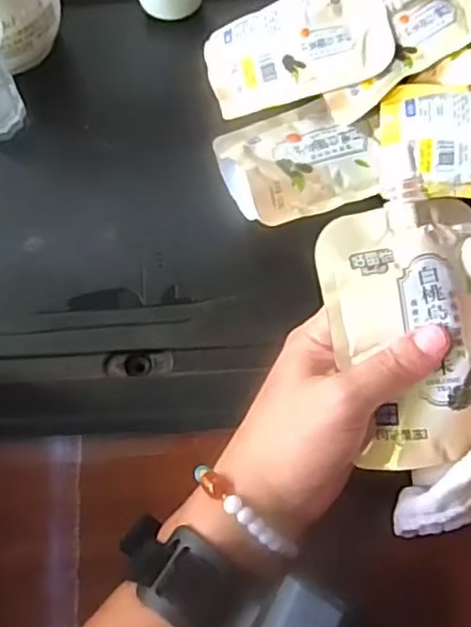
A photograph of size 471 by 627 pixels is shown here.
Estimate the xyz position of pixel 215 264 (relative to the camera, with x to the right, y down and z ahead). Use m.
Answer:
(-0.013, -0.033, 0.432)

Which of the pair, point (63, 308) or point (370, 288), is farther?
point (63, 308)

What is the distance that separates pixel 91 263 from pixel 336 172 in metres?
0.176

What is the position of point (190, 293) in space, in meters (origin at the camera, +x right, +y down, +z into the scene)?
(-0.029, -0.013, 0.427)

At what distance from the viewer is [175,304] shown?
0.424 meters

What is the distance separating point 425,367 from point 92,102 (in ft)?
1.133

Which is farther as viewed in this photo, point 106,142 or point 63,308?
point 106,142

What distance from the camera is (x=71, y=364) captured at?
0.408 metres

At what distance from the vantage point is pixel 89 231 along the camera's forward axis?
1.490 feet

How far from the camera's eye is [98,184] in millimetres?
472

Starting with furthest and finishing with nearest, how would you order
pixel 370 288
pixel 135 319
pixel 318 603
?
pixel 135 319 → pixel 370 288 → pixel 318 603

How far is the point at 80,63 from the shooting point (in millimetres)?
522

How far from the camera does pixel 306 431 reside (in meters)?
0.280

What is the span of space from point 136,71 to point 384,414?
34.7cm

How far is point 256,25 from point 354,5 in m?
0.069

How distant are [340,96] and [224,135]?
8.6cm

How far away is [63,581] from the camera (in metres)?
0.470

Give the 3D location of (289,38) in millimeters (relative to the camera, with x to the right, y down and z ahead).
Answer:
(38, -190, 451)

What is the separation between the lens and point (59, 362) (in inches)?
16.04

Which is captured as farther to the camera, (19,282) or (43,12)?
(43,12)

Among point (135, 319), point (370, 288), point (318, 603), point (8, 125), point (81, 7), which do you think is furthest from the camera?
point (81, 7)

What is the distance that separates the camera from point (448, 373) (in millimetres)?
299

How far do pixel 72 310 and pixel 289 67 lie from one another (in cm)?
22.3
